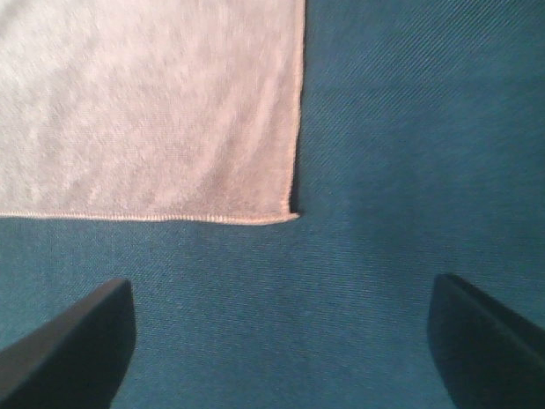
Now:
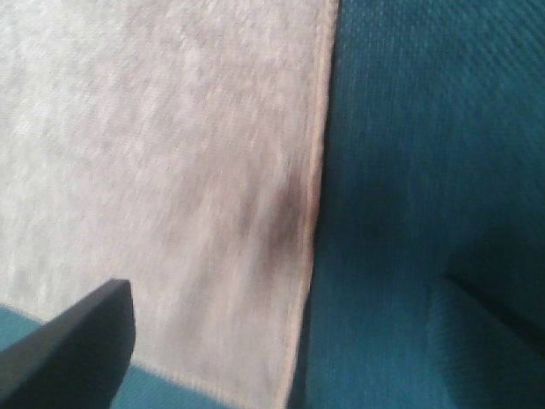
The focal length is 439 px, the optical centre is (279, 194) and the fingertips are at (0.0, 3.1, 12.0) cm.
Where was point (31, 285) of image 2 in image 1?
[83, 191]
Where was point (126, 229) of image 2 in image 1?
[172, 126]
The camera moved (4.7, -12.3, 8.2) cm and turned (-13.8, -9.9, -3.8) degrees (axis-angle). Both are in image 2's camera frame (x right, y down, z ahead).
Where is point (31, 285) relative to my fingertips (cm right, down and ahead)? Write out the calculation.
Same point in image 1: (83, 191)
Lens distortion: small
With the camera's turn undone = (83, 191) rotated by (13.8, 9.9, 3.8) degrees = (168, 76)
Disparity in y = 76 − 285 = -209 px
Pixels from centre = 76 − 194 = -118 px
Depth = (focal length × move down − pixels from centre × move ahead) / disparity = (439 × (-12.3) − (-118) × 8.2) / (-209) = (-5399.7 − (-967.6)) / (-209) = -4432.1 / (-209) = 21.2 cm
Right of the camera ≈ -11.8 cm
Down from the camera ≈ 4.3 cm
From the fingertips = (right, down, depth) − fingertips = (-11.8, 4.3, 21.2) − (0.0, 3.1, 12.0) = (-11.8, 1.2, 9.2) cm
Between the fingers? no
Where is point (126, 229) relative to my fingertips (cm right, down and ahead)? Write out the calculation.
Same point in image 1: (172, 126)
Lens distortion: small
With the camera's turn undone = (172, 126) rotated by (13.8, 9.9, 3.8) degrees = (254, 10)
Disparity in y = 10 − 229 = -219 px
Pixels from centre = 10 − 194 = -184 px
Depth = (focal length × move down − pixels from centre × move ahead) / disparity = (439 × (-12.3) − (-184) × 8.2) / (-219) = (-5399.7 − (-1508.8)) / (-219) = -3890.9 / (-219) = 17.8 cm
Right of the camera = (x − centre x) × depth / focal length = (126 − 279) × 17.8 / 439 = -6.2 cm
Down from the camera = (y − centre y) × depth / focal length = (229 − 194) × 17.8 / 439 = 1.4 cm
From the fingertips = (right, down, depth) − fingertips = (-6.2, 1.4, 17.8) − (0.0, 3.1, 12.0) = (-6.2, -1.7, 5.8) cm
Between the fingers? no
